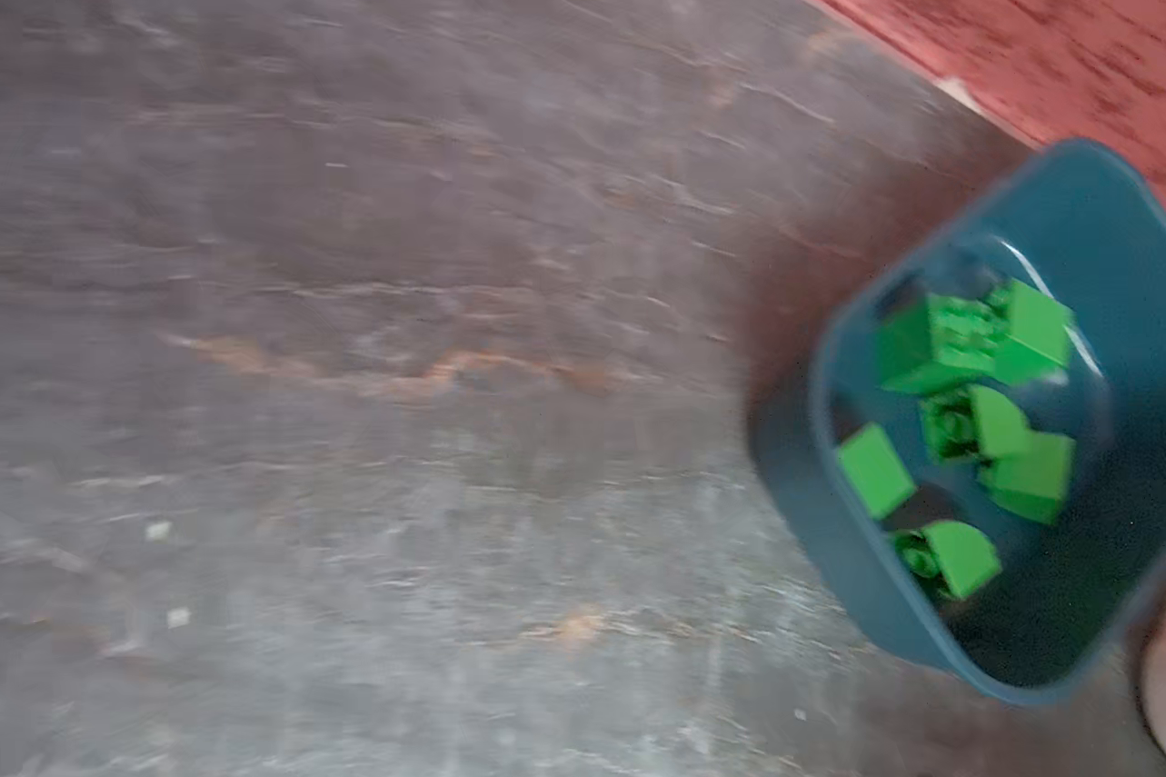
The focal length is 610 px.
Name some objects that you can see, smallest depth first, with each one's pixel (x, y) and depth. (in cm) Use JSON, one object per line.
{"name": "green toy block", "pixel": [869, 460], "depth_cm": 26.3}
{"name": "green toy block", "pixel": [950, 560], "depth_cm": 26.7}
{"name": "green toy block", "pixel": [935, 343], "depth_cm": 27.8}
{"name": "green toy block", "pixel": [967, 422], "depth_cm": 29.3}
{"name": "green toy block", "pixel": [1033, 483], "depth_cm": 29.8}
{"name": "green toy block", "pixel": [1032, 341], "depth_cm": 30.4}

